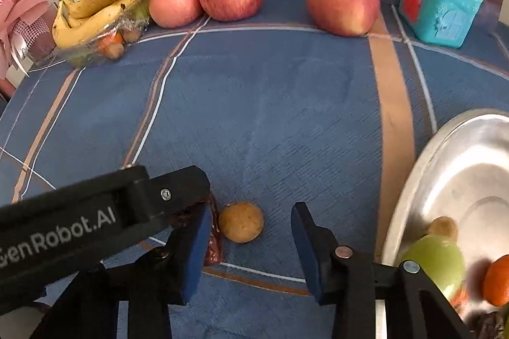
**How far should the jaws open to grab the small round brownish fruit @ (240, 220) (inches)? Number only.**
1.0

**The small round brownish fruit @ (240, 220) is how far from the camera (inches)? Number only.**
5.0

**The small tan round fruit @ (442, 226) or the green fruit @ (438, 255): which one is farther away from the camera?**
small tan round fruit

